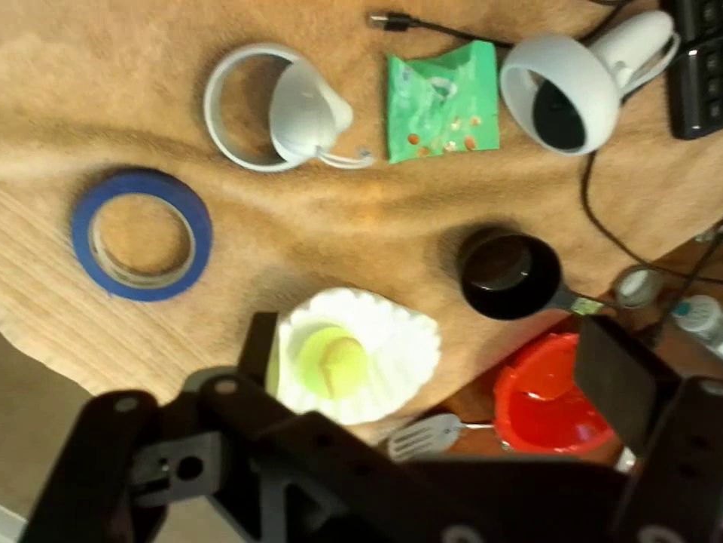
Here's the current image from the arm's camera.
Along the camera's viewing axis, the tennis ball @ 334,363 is 47.6 cm out.
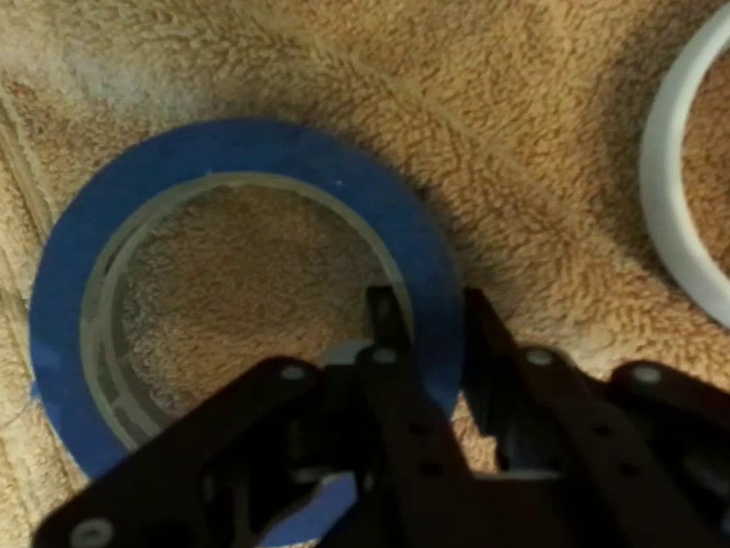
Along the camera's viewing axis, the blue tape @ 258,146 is 15.7 cm out.
